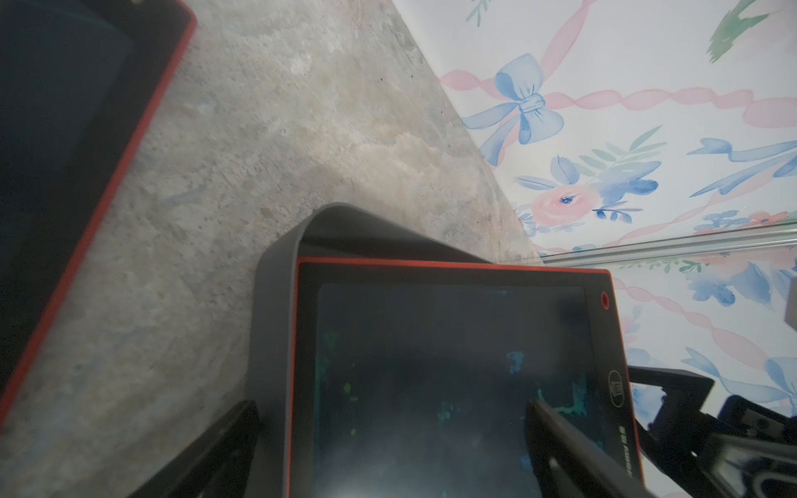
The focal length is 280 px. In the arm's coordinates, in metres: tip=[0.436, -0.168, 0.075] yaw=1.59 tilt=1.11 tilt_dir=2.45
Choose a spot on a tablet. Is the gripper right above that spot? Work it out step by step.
Tablet: at (427, 348)
Where the gripper would land: (309, 396)
Gap right in the picture ≈ 0.054 m
Gap up in the picture ≈ 0.018 m
Picture right, in the arm's axes = (cos(yaw), sin(yaw)) = (cos(1.59), sin(1.59)) = (-0.019, 1.000)
Picture up, in the arm's axes = (-sin(yaw), cos(yaw)) = (-1.000, -0.019)
Move = gap right × picture right + gap up × picture up = 0.054 × (-0.019, 1.000) + 0.018 × (-1.000, -0.019) = (-0.019, 0.054) m
Target = tip + move = (0.436, -0.168) + (-0.019, 0.054) = (0.417, -0.114) m
Length of the move = √((-0.019)² + 0.054²) = 0.057 m
Lined up (within 0.02 m)? 0.057 ≥ 0.02, so no
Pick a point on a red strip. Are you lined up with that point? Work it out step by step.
Red strip: at (114, 185)
Where the gripper would land: (309, 396)
Gap right in the picture ≈ -0.075 m
Gap up in the picture ≈ 0.067 m
Picture right, in the arm's axes = (cos(yaw), sin(yaw)) = (cos(1.59), sin(1.59)) = (-0.019, 1.000)
Picture up, in the arm's axes = (-sin(yaw), cos(yaw)) = (-1.000, -0.019)
Move = gap right × picture right + gap up × picture up = -0.075 × (-0.019, 1.000) + 0.067 × (-1.000, -0.019) = (-0.066, -0.076) m
Target = tip + move = (0.436, -0.168) + (-0.066, -0.076) = (0.370, -0.244) m
Length of the move = √((-0.066)² + (-0.076)²) = 0.101 m
Lined up (within 0.02 m)? 0.101 ≥ 0.02, so no
